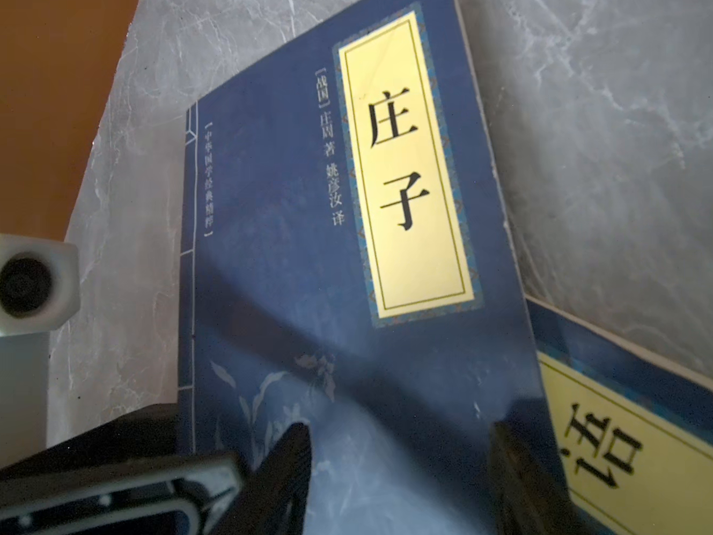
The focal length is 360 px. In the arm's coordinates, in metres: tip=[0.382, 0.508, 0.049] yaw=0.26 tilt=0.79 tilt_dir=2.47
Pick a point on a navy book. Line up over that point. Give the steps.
Navy book: at (286, 257)
Spot straight below the gripper: (424, 420)
Offset right in the picture ~ -0.058 m
Offset up in the picture ~ 0.049 m
Picture right, in the arm's axes = (cos(yaw), sin(yaw)) = (cos(0.26), sin(0.26)) = (0.966, 0.257)
Picture up, in the arm's axes = (-sin(yaw), cos(yaw)) = (-0.257, 0.966)
Move = offset right * picture right + offset up * picture up = -0.058 * (0.966, 0.257) + 0.049 * (-0.257, 0.966) = (-0.069, 0.032) m
New position = tip + move = (0.382, 0.508) + (-0.069, 0.032) = (0.313, 0.540) m
Length of the move = sqrt((-0.069)**2 + 0.032**2) = 0.076 m
Lined up before the move (within 0.02 m)? 0.076 >= 0.02, so no
